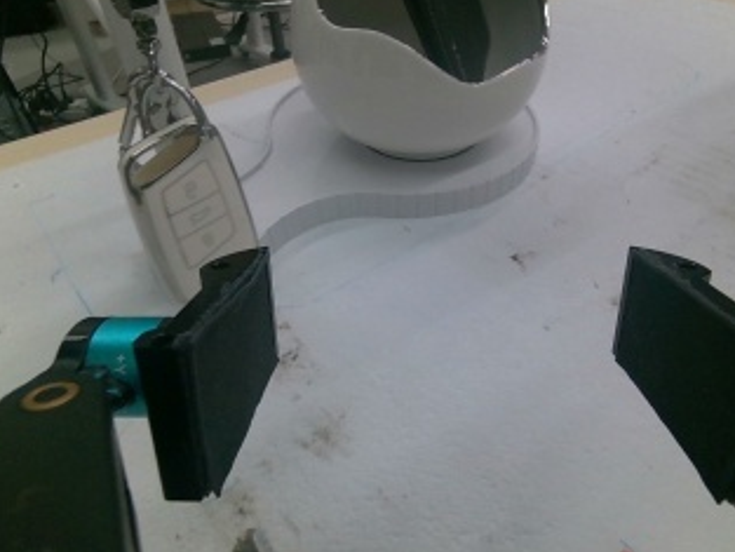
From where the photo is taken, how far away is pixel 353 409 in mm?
190

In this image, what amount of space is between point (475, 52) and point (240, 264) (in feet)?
0.763

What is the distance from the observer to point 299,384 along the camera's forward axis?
0.200 m

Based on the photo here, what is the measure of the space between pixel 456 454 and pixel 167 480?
0.121 metres

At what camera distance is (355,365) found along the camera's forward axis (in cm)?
20.5

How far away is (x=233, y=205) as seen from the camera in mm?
227

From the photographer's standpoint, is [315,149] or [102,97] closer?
[315,149]

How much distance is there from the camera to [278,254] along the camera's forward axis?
0.830ft

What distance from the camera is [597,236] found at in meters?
0.255

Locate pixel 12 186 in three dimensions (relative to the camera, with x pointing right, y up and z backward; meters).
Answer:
(-0.200, 0.051, -0.301)

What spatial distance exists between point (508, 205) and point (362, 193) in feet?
0.263

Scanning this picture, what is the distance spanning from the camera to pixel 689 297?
0.266 ft

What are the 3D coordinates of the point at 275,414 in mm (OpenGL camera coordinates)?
(-33, -51, -190)

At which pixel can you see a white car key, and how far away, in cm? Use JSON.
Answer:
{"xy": [189, 205], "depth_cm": 21.2}

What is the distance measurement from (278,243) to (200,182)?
0.053m

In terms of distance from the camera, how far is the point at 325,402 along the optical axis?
193 millimetres

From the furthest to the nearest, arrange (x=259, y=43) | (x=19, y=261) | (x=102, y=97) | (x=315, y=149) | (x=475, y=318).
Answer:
(x=259, y=43)
(x=102, y=97)
(x=315, y=149)
(x=19, y=261)
(x=475, y=318)

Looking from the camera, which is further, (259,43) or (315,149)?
(259,43)
